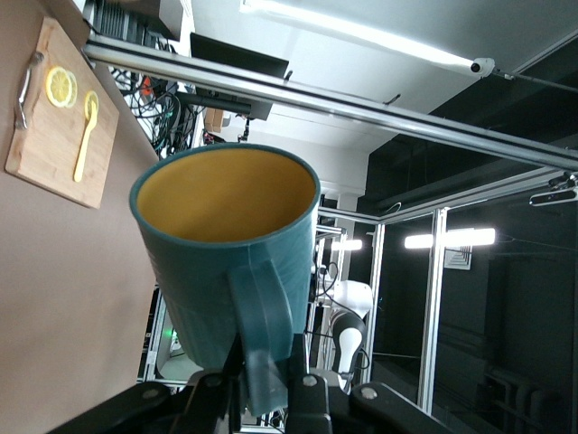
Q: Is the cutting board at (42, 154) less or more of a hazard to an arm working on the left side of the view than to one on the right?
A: more
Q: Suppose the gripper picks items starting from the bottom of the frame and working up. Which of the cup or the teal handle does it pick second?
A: the cup
